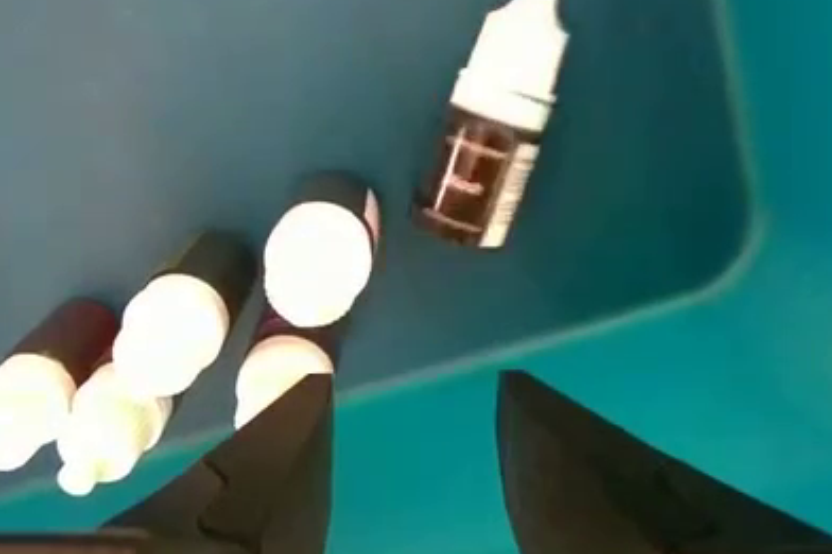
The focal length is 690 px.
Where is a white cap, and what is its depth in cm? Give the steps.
Location: (113, 427)
Edges: (70, 417), (139, 458)
Size in pixels = √((139 - 70)² + (458 - 417)²) = 80 px
True size ≈ 1.4 cm
Distance from the camera = focal length × true size / size in pixels = 690 × 1.4 / 80 = 12.1 cm
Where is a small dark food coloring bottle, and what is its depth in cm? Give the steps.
Location: (468, 196)
Edges: (455, 89), (545, 122)
Size in pixels = √((545 - 455)² + (122 - 89)²) = 96 px
True size ≈ 1.7 cm
Distance from the camera = focal length × true size / size in pixels = 690 × 1.7 / 96 = 12.2 cm
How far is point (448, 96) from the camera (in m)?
0.132
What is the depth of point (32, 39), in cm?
13.4
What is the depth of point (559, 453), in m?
0.080
